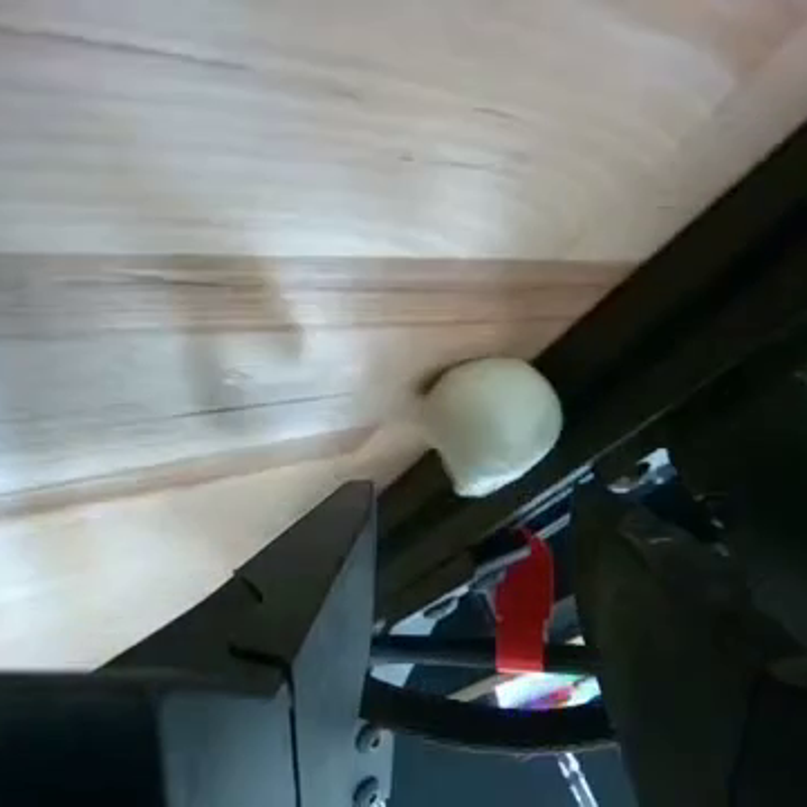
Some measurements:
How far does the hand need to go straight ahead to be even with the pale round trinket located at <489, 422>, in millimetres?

That'd be 14 millimetres.

